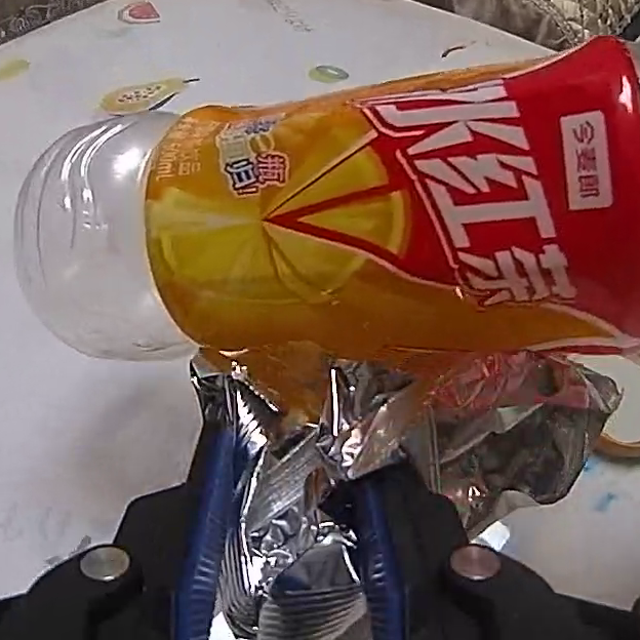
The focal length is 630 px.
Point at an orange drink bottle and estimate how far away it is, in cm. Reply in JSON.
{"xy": [604, 196], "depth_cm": 9.0}
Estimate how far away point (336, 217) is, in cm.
10.5
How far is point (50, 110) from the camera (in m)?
0.377
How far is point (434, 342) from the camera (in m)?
0.110
